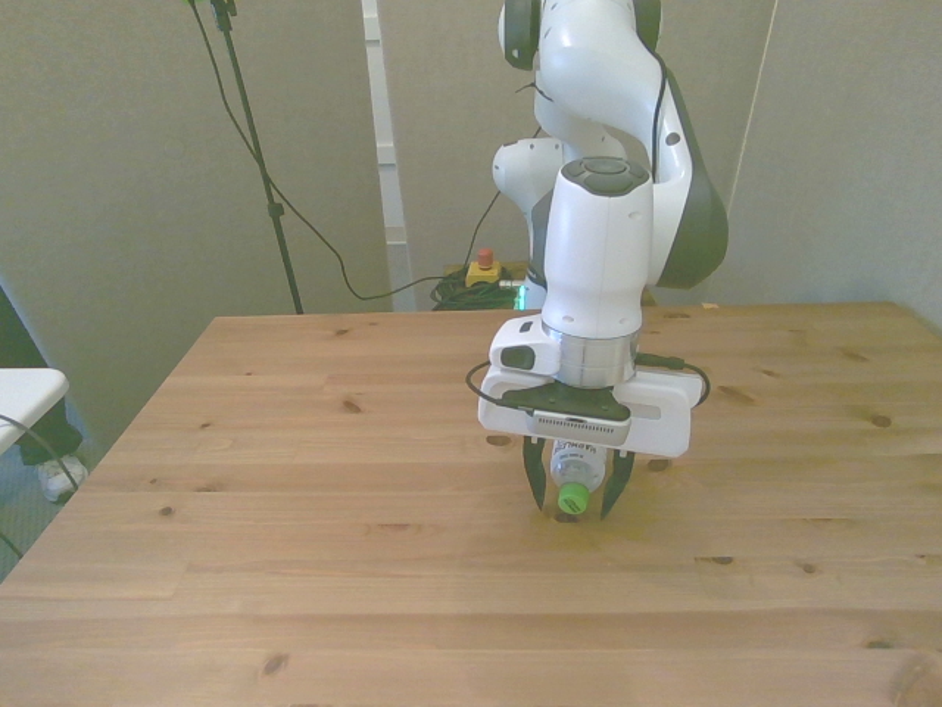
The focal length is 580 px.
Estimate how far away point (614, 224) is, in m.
0.433
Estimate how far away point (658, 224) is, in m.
0.516
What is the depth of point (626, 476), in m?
0.564
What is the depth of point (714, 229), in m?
0.514
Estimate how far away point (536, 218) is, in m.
0.521
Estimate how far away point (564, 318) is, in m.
0.481
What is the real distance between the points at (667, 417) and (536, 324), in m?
0.144
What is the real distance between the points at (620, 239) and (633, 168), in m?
0.063
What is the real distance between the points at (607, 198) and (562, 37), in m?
0.278
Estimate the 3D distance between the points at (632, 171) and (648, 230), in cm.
4.7
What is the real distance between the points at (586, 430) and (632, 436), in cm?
4.2
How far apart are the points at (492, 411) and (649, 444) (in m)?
0.150
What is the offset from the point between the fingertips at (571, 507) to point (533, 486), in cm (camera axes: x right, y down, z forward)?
-4.2, -2.5, -1.3
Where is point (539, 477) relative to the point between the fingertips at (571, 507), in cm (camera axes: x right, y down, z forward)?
-3.7, -3.6, -2.0
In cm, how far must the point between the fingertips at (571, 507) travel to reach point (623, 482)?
7.2
